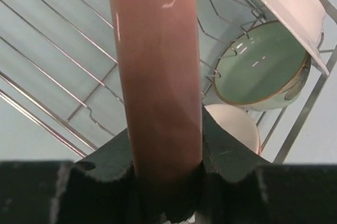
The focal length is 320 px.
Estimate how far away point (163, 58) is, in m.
0.070
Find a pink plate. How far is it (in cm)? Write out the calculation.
Pixel: (150, 33)
Opposite edges: (116, 47), (198, 39)
Apparent size = √((198 − 116)² + (47 − 39)²) = 82 px
Physical size ≈ 1.8 cm
Distance from the camera = focal length × physical size ÷ apparent size = 320 × 1.8 ÷ 82 = 7.0 cm
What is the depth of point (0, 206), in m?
0.032
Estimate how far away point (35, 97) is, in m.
0.356
